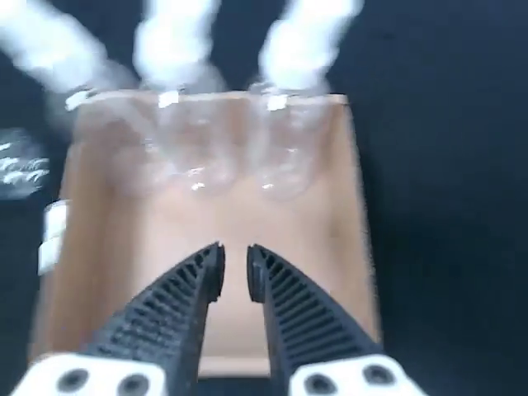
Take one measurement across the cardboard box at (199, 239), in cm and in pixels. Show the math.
Actual size ≈ 15.5 cm
Edges: (62, 246), (366, 232)
Apparent size = sqrt((366 - 62)^2 + (246 - 232)^2) = 304 px
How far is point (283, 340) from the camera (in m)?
0.088
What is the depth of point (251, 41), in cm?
28.8
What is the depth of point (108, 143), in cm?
22.3
